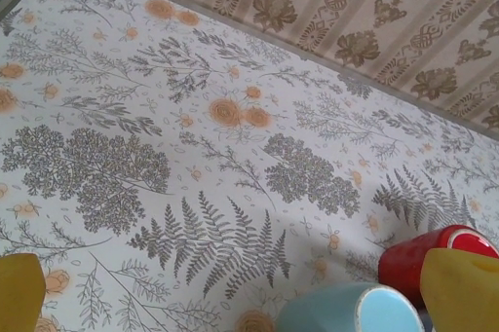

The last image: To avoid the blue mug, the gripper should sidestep left.
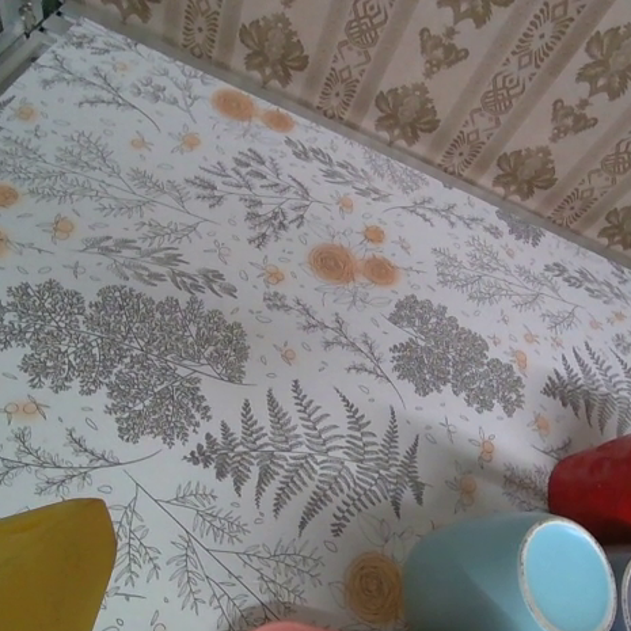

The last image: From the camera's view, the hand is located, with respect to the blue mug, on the left.
